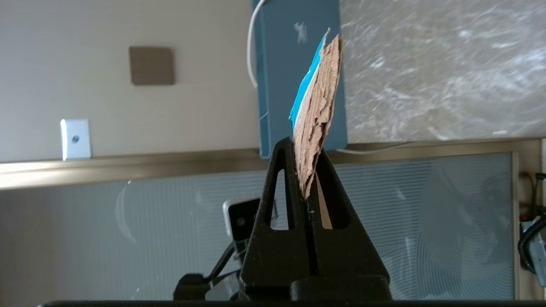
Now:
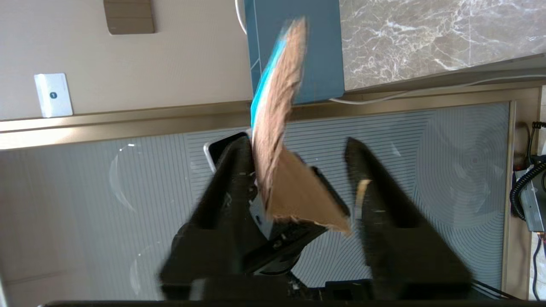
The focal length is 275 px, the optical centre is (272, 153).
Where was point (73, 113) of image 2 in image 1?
[91, 156]
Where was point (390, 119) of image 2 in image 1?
[393, 167]
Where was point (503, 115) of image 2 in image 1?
[505, 165]
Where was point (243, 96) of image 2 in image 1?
[251, 143]
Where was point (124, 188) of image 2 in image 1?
[132, 228]
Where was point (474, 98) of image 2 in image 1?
[475, 148]
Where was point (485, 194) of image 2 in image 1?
[492, 244]
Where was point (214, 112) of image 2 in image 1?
[223, 158]
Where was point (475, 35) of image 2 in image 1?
[463, 112]
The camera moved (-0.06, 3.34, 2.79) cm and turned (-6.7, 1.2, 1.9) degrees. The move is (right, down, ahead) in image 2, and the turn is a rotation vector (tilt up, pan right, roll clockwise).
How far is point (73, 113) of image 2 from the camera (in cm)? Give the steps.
Same point in image 1: (91, 156)
Lens distortion: small
Without the rotation = (91, 156) rotated by (6.7, -1.2, -1.9) degrees = (81, 130)
Shift in y = 130 - 113 = 17 px
Pixels from centre = 130 - 153 = -23 px
Depth = (focal length * move down - pixels from centre * move ahead) / shift = (275 * 3.34 - (-23) * 2.79) / 17 = (918.5 - (-64.17)) / 17 = 982.67 / 17 = 57.8 cm
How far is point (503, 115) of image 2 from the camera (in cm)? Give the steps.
Same point in image 1: (505, 165)
Lens distortion: too large to triangulate
Estimated depth: about 95.0 cm
